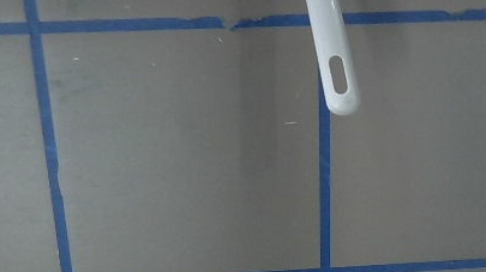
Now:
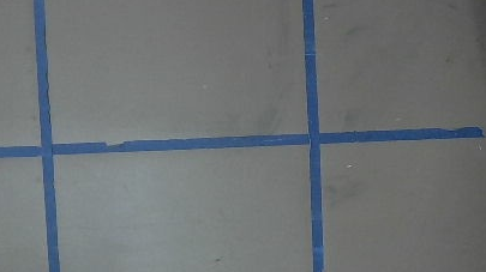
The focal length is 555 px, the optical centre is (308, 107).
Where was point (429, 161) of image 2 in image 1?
[165, 53]
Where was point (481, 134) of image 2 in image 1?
[221, 25]
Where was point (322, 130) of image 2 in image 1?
[42, 17]
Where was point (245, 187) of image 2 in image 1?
out of view
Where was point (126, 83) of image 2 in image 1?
out of view
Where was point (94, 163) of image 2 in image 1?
out of view
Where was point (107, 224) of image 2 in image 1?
out of view
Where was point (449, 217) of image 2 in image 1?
[190, 113]
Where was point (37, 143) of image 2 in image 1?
out of view
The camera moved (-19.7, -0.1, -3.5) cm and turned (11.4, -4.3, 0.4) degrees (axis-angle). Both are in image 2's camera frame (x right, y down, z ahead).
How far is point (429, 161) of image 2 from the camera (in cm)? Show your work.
Match in image 1: (165, 53)
Lens distortion: small
Corrected for the turn = (165, 53) rotated by (-11.4, 4.3, -0.4) degrees = (209, 165)
Shift in x = 209 - 429 = -220 px
Pixels from centre = 209 - 308 = -99 px
Depth = (focal length * move right - pixels from centre * move ahead) / shift = (555 * (-19.7) - (-99) * (-3.5)) / (-220) = (-10933.5 - 346.5) / (-220) = -11280 / (-220) = 51.3 cm
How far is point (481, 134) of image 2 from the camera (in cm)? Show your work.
Match in image 1: (221, 25)
Lens distortion: small
Corrected for the turn = (221, 25) rotated by (-11.4, 4.3, -0.4) degrees = (264, 137)
Shift in x = 264 - 481 = -217 px
Pixels from centre = 264 - 308 = -44 px
Depth = (focal length * move right - pixels from centre * move ahead) / shift = (555 * (-19.7) - (-44) * (-3.5)) / (-217) = (-10933.5 - 154) / (-217) = -11087.5 / (-217) = 51.1 cm
